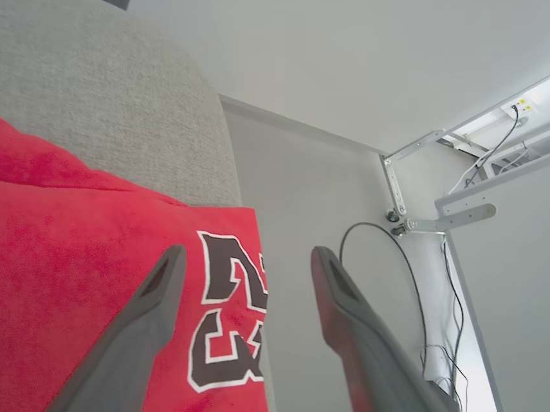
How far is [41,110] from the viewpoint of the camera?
0.609 feet

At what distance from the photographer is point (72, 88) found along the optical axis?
20.6cm

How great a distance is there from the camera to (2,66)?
0.583ft

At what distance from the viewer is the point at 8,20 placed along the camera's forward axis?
0.191m

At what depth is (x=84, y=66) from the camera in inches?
8.58

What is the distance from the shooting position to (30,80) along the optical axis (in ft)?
0.615

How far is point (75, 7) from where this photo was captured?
0.765ft

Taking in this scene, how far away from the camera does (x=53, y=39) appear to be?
8.25 inches

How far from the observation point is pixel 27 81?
18.6cm
